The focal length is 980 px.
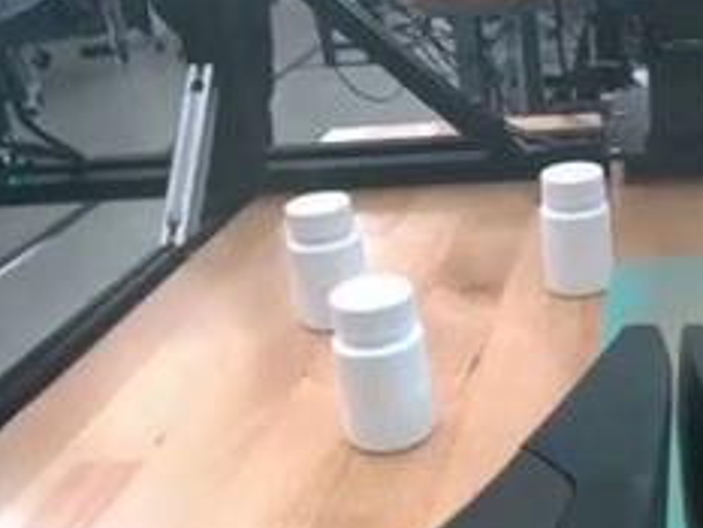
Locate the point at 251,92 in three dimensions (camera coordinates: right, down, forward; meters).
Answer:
(-0.074, -0.136, 0.806)

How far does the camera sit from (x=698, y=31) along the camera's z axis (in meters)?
0.671

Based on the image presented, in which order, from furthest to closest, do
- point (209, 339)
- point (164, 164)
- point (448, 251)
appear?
point (164, 164) → point (448, 251) → point (209, 339)

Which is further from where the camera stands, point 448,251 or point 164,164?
point 164,164

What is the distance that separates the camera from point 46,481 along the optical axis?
0.474 metres

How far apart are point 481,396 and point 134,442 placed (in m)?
0.162

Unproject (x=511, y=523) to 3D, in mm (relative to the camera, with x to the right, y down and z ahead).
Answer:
(10, 17, 64)

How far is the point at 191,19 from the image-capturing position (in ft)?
2.573

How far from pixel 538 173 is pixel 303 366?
0.305 m

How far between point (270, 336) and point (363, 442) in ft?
0.473

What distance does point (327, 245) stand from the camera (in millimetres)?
547

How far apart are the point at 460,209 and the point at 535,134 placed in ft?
0.380

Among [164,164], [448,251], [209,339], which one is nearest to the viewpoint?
[209,339]

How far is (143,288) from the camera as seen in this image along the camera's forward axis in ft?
2.221

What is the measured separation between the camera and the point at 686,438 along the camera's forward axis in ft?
0.286

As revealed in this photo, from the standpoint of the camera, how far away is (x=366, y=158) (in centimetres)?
81.6

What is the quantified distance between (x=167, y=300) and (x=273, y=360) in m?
0.127

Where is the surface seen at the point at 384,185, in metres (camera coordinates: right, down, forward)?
(0.029, -0.063, 0.797)

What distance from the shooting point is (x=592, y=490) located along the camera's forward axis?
66mm

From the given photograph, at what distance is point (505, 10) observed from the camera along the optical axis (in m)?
1.988

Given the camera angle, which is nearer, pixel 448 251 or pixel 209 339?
pixel 209 339

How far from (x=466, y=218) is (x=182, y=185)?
0.210 meters
